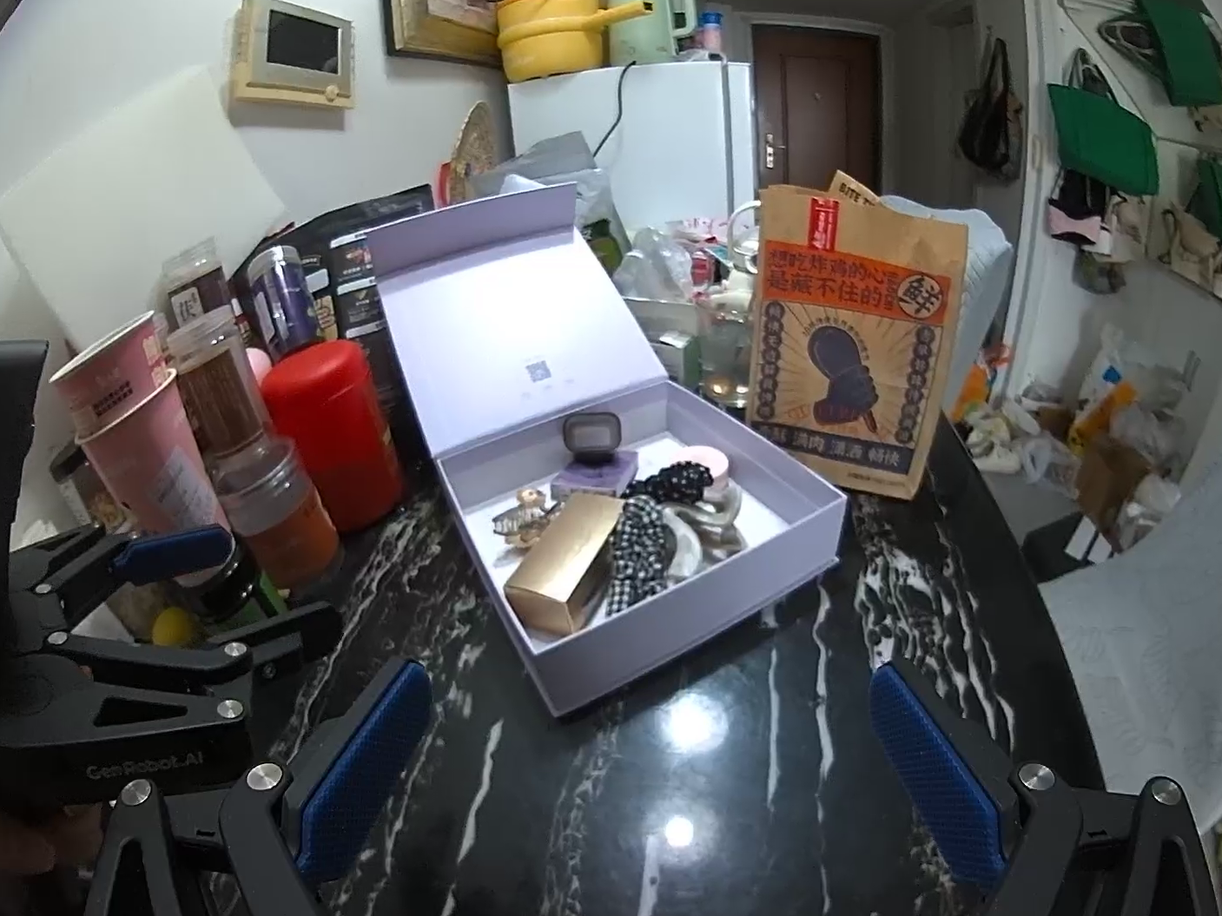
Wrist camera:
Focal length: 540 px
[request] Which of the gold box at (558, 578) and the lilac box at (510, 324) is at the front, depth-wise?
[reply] the gold box
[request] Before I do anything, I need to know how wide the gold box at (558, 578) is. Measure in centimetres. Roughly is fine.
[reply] 5 centimetres
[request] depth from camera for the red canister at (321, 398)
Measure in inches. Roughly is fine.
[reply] 14 inches
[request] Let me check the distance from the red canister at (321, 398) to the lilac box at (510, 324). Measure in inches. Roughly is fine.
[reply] 7 inches
